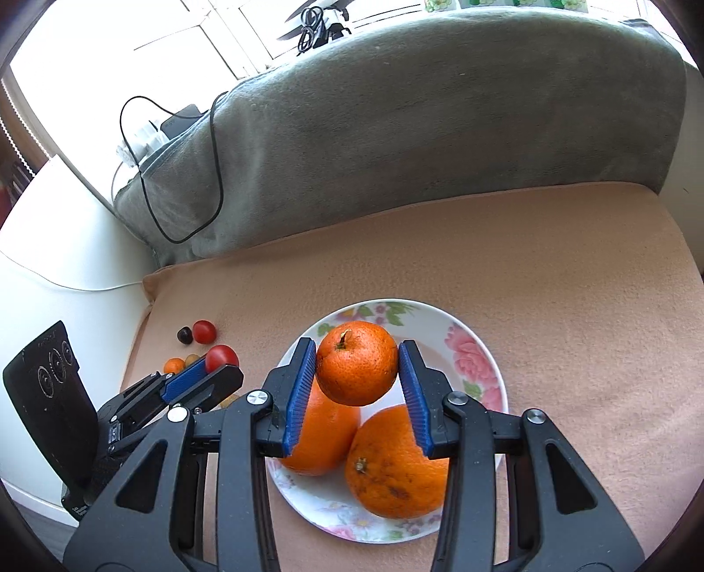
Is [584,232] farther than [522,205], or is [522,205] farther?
[522,205]

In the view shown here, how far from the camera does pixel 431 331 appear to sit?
0.18 metres

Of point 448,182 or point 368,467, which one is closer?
point 368,467

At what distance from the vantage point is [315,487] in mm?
153

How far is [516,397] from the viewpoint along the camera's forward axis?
5.89 inches

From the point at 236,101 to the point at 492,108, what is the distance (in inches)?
8.79

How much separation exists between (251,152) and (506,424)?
278 mm

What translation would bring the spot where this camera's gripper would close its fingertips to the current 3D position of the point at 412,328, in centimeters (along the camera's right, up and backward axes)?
(4.2, -0.1, -6.4)

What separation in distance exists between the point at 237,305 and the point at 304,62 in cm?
28.7

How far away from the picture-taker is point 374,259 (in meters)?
0.27

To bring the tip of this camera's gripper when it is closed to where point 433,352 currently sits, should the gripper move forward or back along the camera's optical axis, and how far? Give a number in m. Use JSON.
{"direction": "forward", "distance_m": 0.053}

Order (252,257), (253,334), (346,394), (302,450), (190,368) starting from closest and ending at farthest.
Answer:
(346,394) → (302,450) → (190,368) → (253,334) → (252,257)

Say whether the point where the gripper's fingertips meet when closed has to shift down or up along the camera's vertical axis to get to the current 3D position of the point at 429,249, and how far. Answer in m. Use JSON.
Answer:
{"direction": "up", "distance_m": 0.063}

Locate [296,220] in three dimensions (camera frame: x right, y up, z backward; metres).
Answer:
(-0.063, 0.063, -0.292)

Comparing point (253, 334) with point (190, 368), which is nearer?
point (190, 368)

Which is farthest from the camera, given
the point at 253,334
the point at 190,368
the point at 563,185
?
the point at 253,334

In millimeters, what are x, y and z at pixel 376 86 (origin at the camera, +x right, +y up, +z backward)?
(17, 145, -167)

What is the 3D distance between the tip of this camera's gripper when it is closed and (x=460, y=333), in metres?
0.08

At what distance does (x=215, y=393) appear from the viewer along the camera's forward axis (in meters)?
0.14

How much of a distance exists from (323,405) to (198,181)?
10.98 inches

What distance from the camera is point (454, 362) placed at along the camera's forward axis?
16.9 cm

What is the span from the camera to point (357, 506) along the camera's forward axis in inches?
5.38

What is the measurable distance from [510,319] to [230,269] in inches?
14.26

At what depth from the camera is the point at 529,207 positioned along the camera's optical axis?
0.708 feet

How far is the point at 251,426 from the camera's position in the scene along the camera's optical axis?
6.5 cm

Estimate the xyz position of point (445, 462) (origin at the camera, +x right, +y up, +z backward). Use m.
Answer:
(0.045, -0.090, -0.104)

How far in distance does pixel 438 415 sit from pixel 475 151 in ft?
0.71
